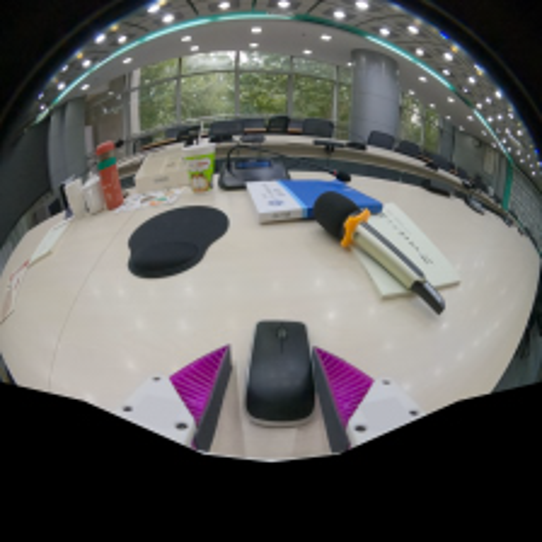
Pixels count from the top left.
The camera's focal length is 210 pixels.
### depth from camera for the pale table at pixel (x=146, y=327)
~214 millimeters.

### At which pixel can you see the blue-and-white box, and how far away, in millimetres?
(x=281, y=202), 416 millimeters

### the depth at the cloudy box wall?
This photo doesn't show any cloudy box wall.

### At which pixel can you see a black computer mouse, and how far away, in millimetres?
(x=281, y=371), 158 millimeters

